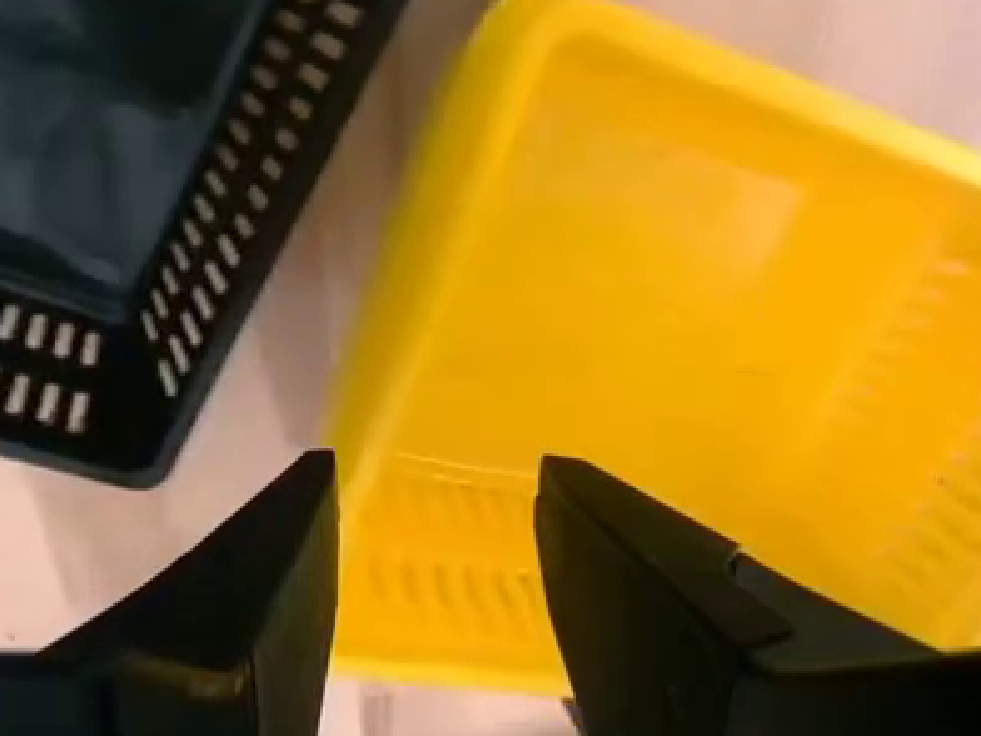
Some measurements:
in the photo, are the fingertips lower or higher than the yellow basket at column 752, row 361 lower
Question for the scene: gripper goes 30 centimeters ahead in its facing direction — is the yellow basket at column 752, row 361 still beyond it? no
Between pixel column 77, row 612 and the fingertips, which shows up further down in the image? pixel column 77, row 612
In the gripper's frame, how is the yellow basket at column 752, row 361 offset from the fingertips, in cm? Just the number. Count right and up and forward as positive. +11.5, -4.6, +15.5
